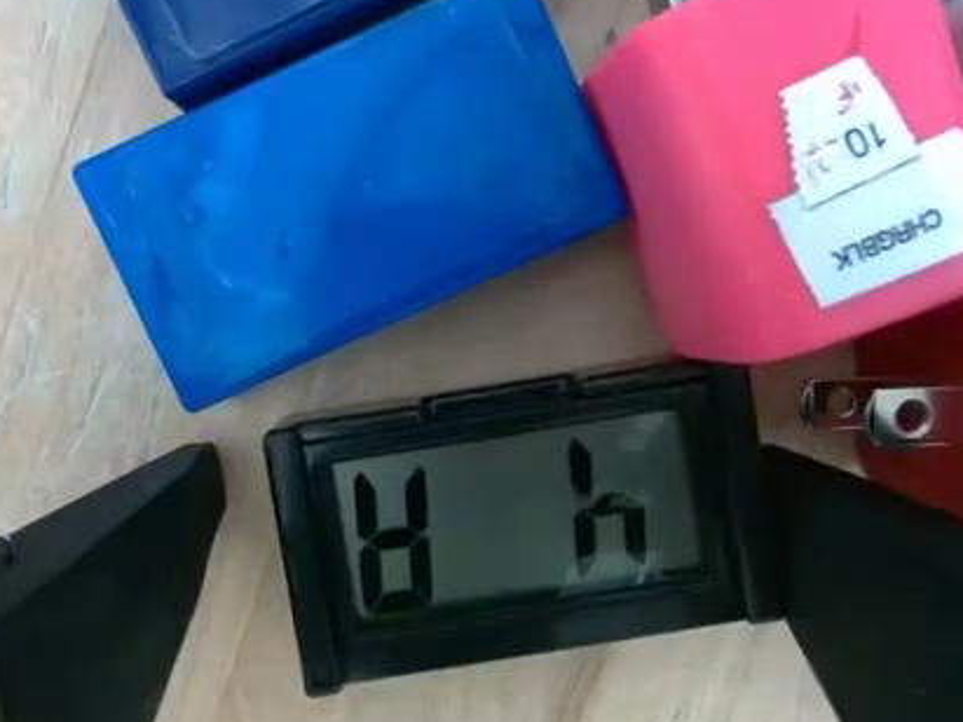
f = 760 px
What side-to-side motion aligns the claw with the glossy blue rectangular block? 0.6 inches to the left.
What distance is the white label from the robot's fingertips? Around 2.4 inches.
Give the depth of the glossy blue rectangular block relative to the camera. Around 3.4 inches.
